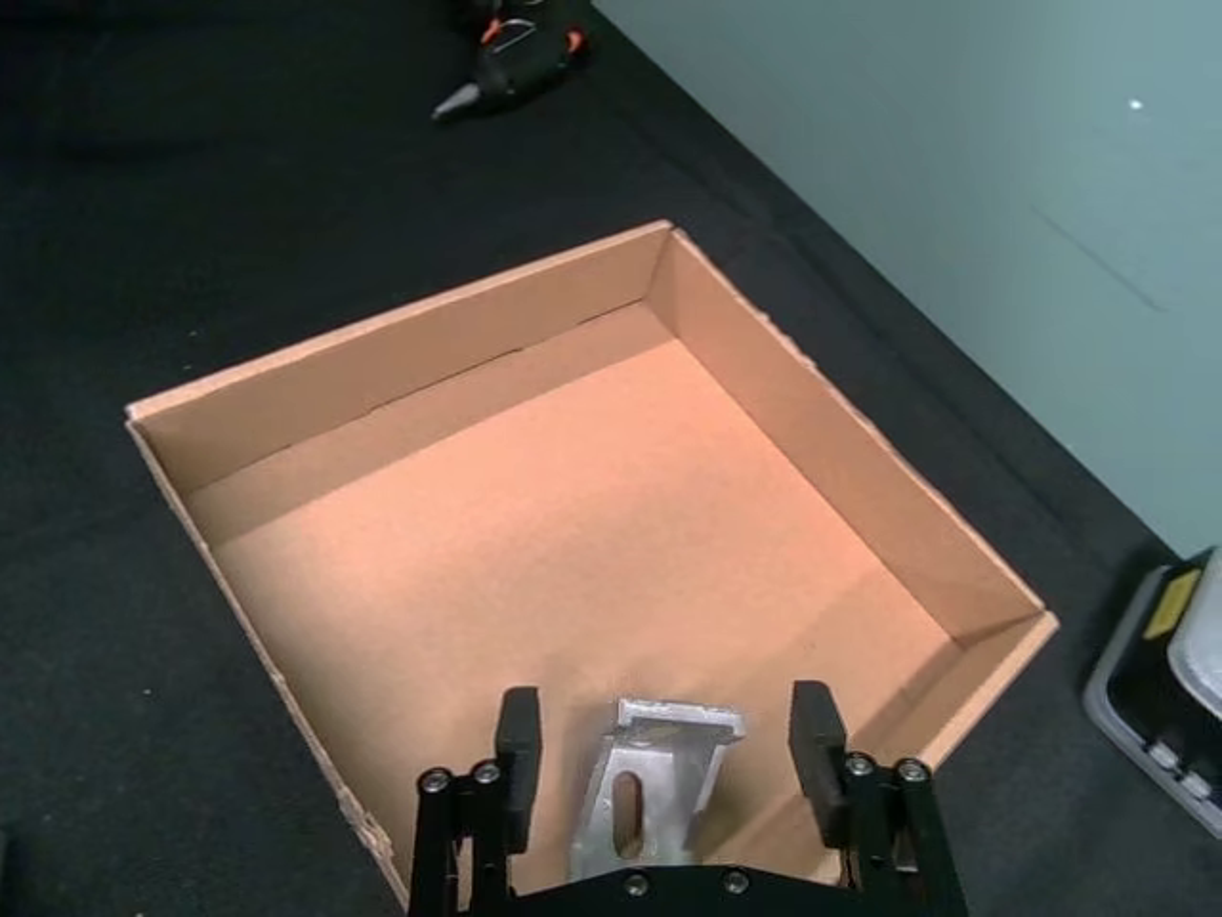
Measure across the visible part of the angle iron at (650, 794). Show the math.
True size: about 3.2 cm
Edge pixels: (590, 775), (700, 811)
Size in the image = sqrt((700 - 590)^2 + (811 - 775)^2) = 116 px
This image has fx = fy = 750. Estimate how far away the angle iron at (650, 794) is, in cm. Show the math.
Depth = focal length * true size / size in the image = 750 * 3.2 / 116 = 20.7 cm
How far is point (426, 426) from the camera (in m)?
0.263
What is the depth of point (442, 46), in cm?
39.3
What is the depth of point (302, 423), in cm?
24.1
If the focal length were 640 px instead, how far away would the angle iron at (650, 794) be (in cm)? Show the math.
Depth = focal length * true size / size in the image = 640 * 3.2 / 116 = 17.7 cm
